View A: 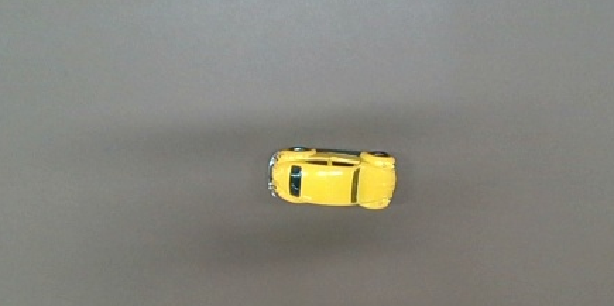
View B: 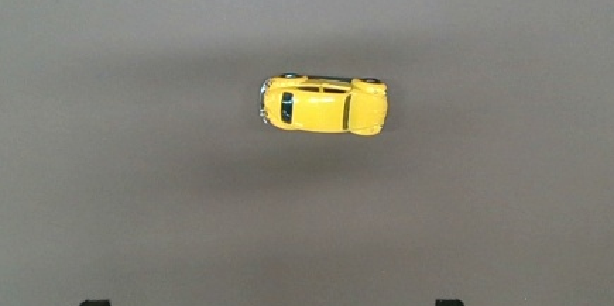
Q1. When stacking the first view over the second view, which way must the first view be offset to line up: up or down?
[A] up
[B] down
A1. [A] up

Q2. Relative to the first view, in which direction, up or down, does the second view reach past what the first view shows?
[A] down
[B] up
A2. [A] down

